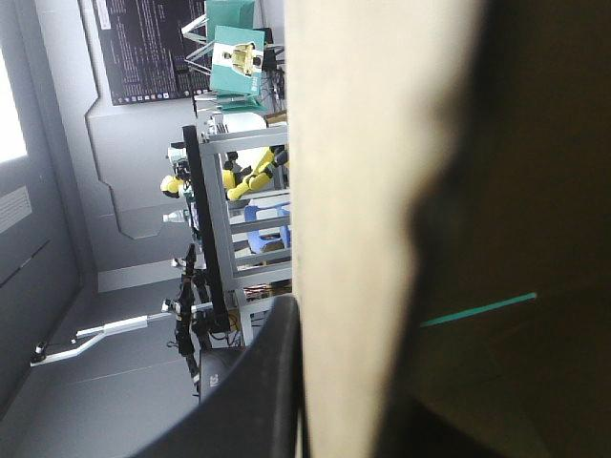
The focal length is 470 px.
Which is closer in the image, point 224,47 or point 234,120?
point 224,47

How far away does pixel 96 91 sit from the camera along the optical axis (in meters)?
4.53

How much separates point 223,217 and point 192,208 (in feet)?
0.47

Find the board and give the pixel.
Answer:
(382, 190)

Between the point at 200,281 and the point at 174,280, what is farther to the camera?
the point at 174,280

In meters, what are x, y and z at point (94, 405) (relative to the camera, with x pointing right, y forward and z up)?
(-1.508, 3.480, -1.458)

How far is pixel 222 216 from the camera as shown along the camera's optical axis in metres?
1.82

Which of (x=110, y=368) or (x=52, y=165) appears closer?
(x=110, y=368)

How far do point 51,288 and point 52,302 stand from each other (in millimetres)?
132

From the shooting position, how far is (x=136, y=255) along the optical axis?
5051 mm

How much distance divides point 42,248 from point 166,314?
8.939 feet

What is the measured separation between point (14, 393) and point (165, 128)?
258.8cm

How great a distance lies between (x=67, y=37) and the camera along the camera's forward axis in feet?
14.35

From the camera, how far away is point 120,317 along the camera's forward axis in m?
4.58

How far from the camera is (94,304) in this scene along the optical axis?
480.9 centimetres

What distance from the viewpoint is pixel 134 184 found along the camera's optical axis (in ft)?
15.85

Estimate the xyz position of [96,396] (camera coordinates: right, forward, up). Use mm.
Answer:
(-1528, 3561, -1428)

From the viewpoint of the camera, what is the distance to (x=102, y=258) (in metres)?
5.01
